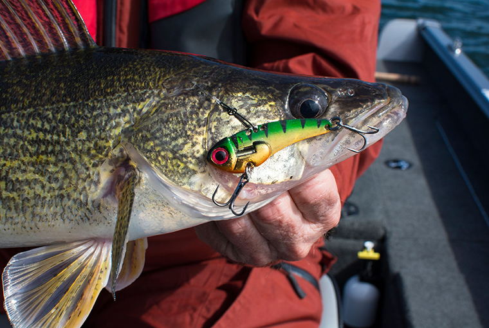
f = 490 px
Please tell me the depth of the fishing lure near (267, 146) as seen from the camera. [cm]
It's 26.3 cm away.
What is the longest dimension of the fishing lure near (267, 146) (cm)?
I'd guess 9.0 cm.
